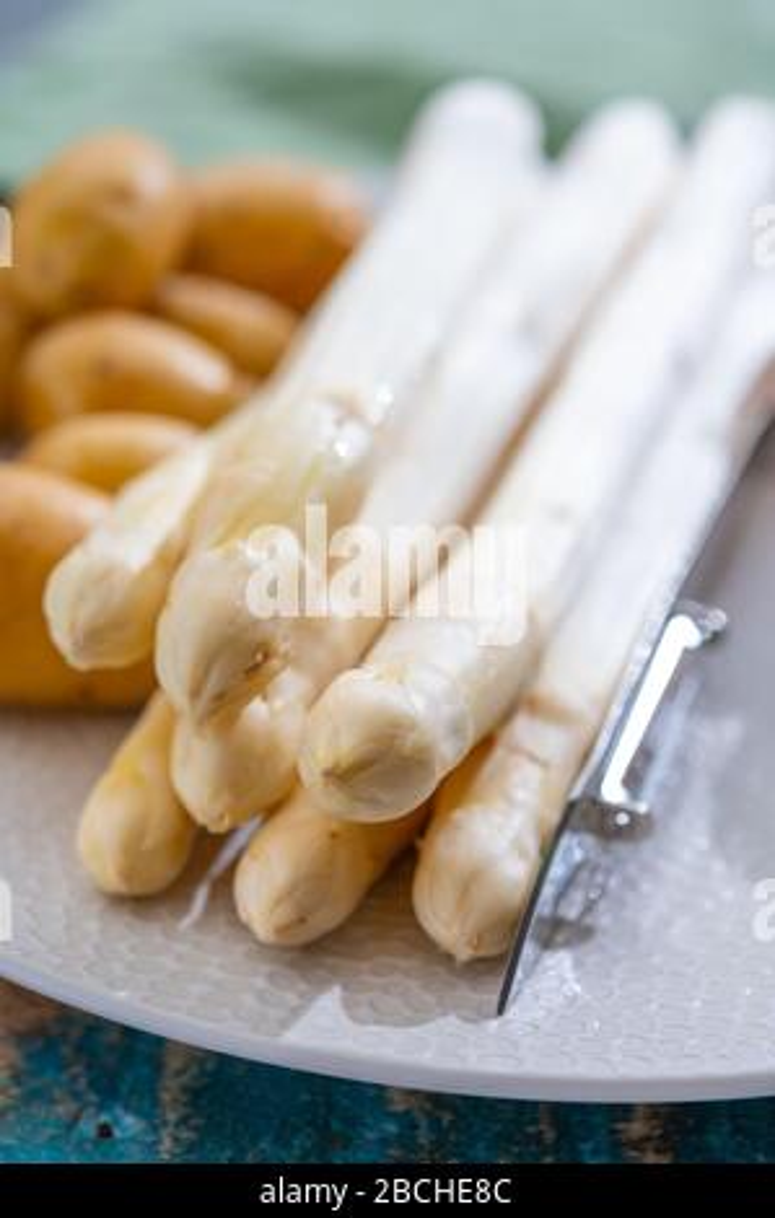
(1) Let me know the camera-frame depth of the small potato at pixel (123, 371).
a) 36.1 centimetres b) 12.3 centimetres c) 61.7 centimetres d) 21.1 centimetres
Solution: c
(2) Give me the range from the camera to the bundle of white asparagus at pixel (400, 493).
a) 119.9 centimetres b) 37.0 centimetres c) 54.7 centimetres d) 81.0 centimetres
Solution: c
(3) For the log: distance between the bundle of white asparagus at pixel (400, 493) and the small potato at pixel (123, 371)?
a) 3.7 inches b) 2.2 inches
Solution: a
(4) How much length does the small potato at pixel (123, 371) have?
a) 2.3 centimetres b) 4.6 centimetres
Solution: b
